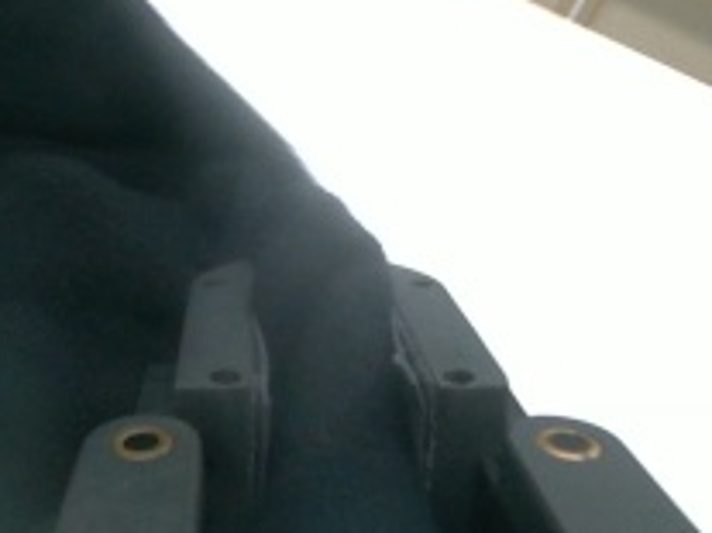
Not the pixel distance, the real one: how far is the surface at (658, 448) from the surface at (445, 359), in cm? 16.1 centimetres
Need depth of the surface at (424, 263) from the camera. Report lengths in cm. 24.7 centimetres
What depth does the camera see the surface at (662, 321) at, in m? 0.265 metres
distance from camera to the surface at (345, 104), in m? 0.300 metres
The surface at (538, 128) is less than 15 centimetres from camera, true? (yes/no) no
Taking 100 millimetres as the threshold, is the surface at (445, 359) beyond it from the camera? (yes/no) no
